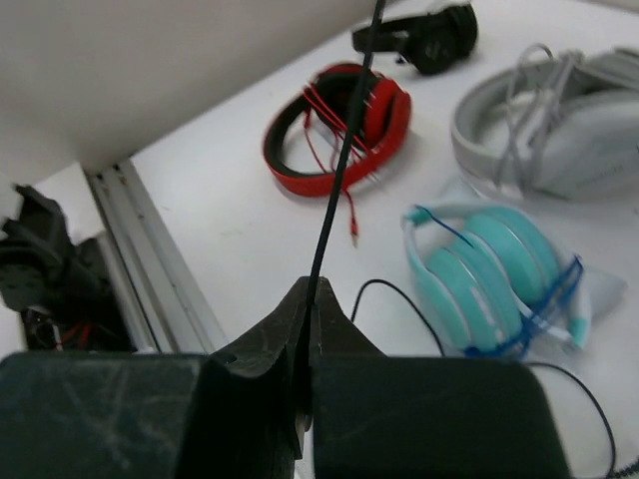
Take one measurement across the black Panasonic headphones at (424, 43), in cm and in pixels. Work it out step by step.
Actual span ≈ 11.5 cm
Endpoints: (394, 51), (477, 31)
Apparent span = sqrt((477 - 394)^2 + (51 - 31)^2) = 85 px
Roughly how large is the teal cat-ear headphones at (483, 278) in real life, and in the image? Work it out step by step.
Actual span ≈ 12.8 cm
Endpoints: (415, 284), (582, 270)
Apparent span = sqrt((582 - 415)^2 + (284 - 270)^2) = 168 px
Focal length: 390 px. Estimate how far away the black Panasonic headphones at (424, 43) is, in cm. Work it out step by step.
Distance from the camera = focal length * actual span / apparent span = 390 * 11.5 / 85 = 52.8 cm
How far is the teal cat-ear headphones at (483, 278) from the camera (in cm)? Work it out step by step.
Distance from the camera = focal length * actual span / apparent span = 390 * 12.8 / 168 = 29.7 cm
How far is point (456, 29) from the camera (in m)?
0.528
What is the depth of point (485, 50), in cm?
57.3
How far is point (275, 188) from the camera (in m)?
0.499
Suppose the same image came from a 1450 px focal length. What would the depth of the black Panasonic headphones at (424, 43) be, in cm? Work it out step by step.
Distance from the camera = focal length * actual span / apparent span = 1450 * 11.5 / 85 = 196.2 cm
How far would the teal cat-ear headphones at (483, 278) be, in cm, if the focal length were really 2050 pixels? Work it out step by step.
Distance from the camera = focal length * actual span / apparent span = 2050 * 12.8 / 168 = 156.2 cm
